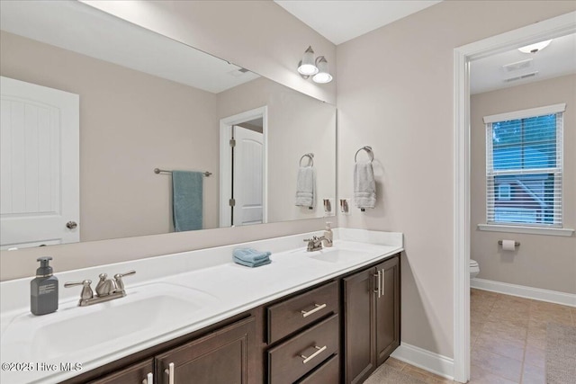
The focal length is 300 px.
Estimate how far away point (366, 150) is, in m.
2.317
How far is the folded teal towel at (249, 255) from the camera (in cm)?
163.4
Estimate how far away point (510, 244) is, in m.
3.486
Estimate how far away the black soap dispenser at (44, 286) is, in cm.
98.0
